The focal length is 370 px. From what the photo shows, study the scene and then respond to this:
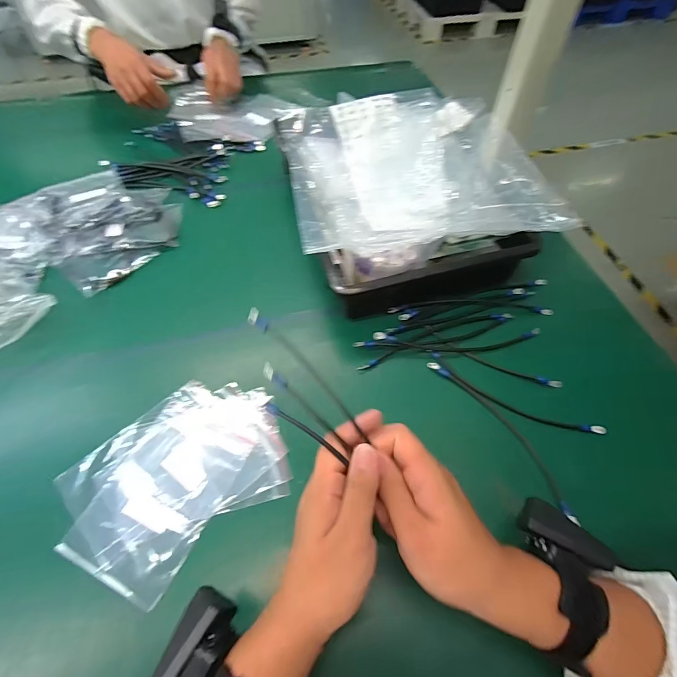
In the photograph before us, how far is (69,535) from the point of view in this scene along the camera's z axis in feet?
1.239

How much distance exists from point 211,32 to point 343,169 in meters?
0.538

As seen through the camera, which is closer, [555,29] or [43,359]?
[555,29]

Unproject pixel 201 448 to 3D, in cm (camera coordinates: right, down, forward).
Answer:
(-15.3, 12.4, 42.0)

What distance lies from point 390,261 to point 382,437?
0.234m

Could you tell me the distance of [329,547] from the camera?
0.859 feet

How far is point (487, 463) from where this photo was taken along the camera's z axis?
417mm

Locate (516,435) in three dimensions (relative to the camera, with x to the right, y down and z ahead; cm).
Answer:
(20.6, 11.2, 42.1)

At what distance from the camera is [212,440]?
42.6 centimetres

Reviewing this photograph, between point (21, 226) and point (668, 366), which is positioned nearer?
point (668, 366)

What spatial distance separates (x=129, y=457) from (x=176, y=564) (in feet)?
0.425

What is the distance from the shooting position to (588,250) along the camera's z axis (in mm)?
1593

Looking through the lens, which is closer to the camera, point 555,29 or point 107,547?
point 107,547

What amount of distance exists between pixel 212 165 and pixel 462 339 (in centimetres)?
57.2

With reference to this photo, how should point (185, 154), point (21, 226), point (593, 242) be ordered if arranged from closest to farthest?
point (21, 226)
point (185, 154)
point (593, 242)

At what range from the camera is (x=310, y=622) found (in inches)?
9.79

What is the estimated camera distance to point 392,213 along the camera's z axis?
0.519m

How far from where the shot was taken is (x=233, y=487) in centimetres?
39.8

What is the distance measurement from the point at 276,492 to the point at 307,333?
249 mm

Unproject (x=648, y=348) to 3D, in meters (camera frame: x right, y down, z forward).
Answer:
(0.419, 0.013, 0.490)

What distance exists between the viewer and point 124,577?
0.359m

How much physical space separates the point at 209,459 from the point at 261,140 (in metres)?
0.646

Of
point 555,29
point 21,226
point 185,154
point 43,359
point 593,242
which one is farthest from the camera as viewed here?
point 593,242
